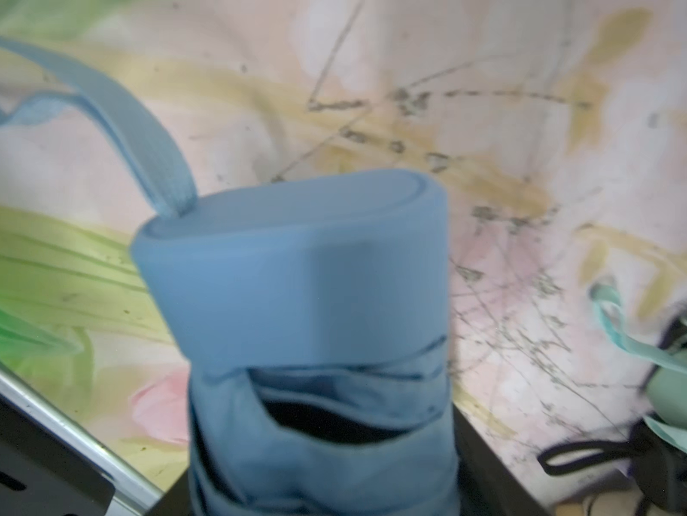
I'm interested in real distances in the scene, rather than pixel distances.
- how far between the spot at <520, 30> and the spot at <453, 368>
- It's about 13.0 centimetres.
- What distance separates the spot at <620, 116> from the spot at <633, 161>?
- approx 1.9 centimetres
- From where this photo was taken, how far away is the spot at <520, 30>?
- It's roughly 8.0 centimetres from the lens.
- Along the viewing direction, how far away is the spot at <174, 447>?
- Around 14.2 centimetres.
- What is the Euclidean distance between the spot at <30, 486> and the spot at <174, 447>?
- Looks like 5.4 centimetres.
